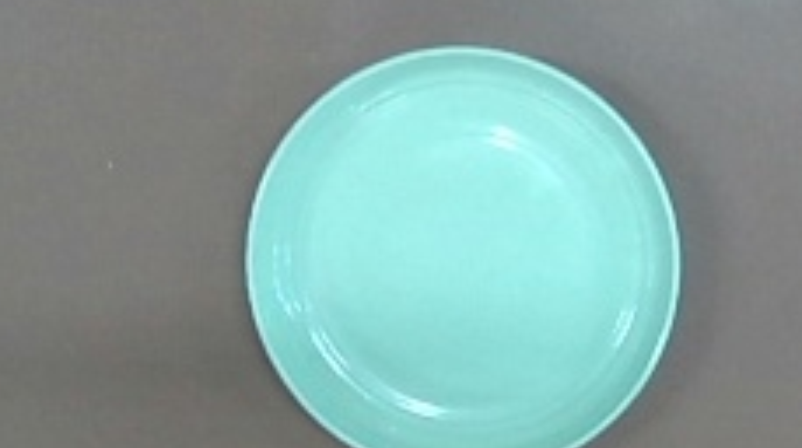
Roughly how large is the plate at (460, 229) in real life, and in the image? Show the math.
True size ≈ 19.7 cm
Edge pixels: (309, 110), (614, 414)
Apparent size = sqrt((614 - 309)^2 + (414 - 110)^2) = 431 px
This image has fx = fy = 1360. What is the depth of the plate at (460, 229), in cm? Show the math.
Distance = focal length * true size / apparent size = 1360 * 19.7 / 431 = 62.2 cm
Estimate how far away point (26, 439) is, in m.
0.66
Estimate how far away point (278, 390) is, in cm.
65.6
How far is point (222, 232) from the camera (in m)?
0.64
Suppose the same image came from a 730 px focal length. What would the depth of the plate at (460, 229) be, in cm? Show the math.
Distance = focal length * true size / apparent size = 730 * 19.7 / 431 = 33.4 cm
